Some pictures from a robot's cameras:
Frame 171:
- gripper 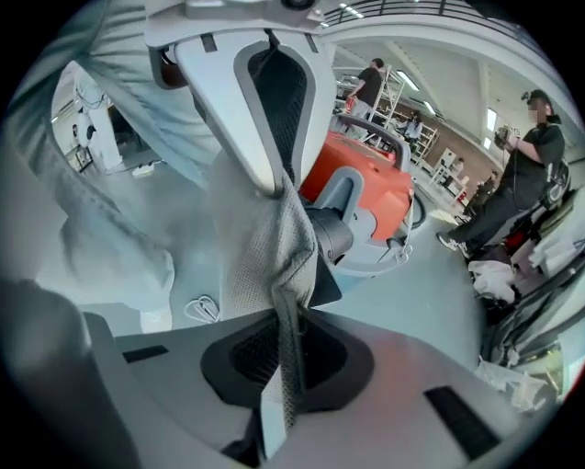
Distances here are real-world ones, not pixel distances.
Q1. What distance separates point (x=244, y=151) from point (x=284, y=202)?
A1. 3.9 cm

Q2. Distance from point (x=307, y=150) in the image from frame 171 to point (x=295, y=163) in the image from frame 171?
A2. 1.2 cm

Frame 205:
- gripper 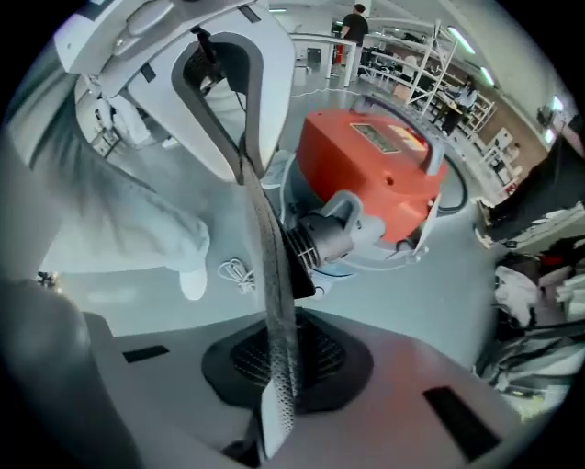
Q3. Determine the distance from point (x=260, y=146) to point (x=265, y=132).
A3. 0.9 cm

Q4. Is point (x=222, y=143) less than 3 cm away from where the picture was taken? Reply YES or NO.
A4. NO

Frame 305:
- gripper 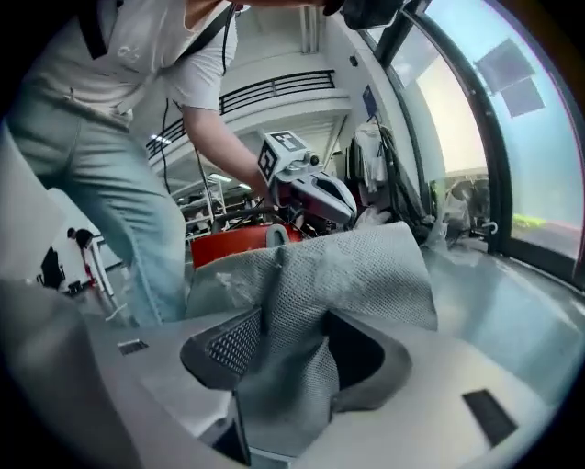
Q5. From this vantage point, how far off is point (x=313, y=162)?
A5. 22.3 cm

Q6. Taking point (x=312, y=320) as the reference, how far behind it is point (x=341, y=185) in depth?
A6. 12.0 cm

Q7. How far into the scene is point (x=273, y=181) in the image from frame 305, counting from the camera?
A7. 21.1 cm

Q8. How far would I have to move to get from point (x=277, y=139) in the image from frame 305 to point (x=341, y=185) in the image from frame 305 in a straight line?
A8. 13.4 cm

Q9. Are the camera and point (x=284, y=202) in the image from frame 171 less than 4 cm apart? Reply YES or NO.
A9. NO

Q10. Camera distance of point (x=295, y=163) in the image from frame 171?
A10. 8.5 cm

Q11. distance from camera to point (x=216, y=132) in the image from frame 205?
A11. 6.7 cm

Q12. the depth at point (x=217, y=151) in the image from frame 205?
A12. 7.1 cm

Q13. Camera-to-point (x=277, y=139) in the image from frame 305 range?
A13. 20.8 cm

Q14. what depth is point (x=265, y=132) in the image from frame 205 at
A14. 7.0 cm

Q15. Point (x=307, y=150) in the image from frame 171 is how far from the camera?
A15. 8.3 cm

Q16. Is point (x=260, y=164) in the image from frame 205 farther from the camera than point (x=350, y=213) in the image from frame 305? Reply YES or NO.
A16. NO

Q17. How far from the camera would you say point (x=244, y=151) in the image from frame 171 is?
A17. 7.0 cm

